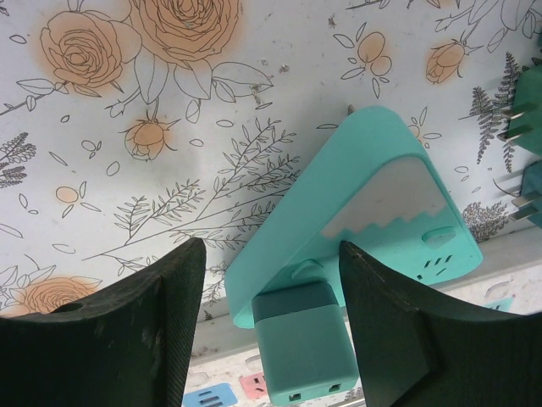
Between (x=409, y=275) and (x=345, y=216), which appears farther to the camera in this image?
(x=409, y=275)

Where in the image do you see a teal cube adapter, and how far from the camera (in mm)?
(305, 348), 140 mm

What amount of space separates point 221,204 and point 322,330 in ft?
0.258

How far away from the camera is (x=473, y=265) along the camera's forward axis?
19.6 cm

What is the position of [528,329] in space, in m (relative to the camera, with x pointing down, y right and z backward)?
(0.016, 0.033, -0.041)

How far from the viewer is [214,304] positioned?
0.717 feet

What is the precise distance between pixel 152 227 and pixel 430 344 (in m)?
0.145

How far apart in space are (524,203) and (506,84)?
8.6 cm

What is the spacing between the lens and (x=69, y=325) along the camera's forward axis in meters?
0.052

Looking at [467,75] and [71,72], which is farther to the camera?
[467,75]

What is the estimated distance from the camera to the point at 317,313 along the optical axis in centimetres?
14.8

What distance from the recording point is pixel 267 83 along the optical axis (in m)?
0.142

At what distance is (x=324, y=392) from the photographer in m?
0.138

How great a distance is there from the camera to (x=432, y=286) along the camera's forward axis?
0.210 meters

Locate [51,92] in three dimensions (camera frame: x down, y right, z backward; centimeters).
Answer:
(-4.3, -8.4, -12.7)

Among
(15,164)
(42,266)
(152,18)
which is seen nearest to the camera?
(152,18)

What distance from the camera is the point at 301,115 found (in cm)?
15.4

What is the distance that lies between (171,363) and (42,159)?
0.104 metres
